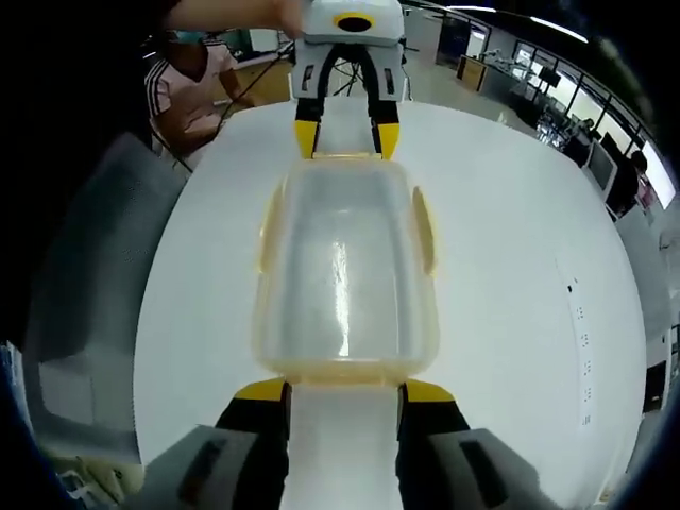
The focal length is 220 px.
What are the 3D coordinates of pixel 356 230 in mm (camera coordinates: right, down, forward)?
(14, -39, 204)

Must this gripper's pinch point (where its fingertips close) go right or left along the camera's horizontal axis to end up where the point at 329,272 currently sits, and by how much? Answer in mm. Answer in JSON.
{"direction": "left", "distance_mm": 21}

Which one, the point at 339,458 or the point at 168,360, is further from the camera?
the point at 168,360

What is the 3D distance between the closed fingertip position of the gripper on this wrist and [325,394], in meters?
0.064

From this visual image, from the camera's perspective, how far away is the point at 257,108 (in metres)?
0.405

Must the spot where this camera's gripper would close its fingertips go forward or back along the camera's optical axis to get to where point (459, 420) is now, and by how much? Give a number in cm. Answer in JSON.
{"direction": "back", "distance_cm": 6.7}

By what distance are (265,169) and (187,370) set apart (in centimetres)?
27.6

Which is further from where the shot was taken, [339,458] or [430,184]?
[430,184]

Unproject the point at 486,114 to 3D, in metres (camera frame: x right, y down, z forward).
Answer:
(2.082, -2.273, 2.087)

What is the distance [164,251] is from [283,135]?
27.1 centimetres

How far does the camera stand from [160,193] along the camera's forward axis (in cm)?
26.0

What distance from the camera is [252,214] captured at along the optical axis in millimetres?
248

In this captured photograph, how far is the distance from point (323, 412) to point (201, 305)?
0.523ft

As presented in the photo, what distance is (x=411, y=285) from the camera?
0.183m

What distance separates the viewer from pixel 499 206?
0.845ft

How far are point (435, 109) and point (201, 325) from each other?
0.616 meters

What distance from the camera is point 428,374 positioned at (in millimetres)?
170

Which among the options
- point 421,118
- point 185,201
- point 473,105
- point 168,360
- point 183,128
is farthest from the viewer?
point 473,105

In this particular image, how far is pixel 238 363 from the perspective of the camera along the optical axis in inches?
6.89

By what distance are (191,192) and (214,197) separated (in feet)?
0.184

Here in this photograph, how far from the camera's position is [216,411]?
15.3 cm

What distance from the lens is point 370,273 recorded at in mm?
186

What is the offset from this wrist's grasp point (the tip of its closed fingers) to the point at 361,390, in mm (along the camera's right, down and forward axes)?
(6, 42, 38)

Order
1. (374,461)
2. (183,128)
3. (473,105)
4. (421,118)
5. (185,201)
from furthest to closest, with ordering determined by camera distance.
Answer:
(473,105) → (183,128) → (421,118) → (185,201) → (374,461)

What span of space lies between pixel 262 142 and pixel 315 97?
0.219 meters

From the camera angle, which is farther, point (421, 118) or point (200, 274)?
point (421, 118)

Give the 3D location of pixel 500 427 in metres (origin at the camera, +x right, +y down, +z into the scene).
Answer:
(0.160, 0.155, 0.138)
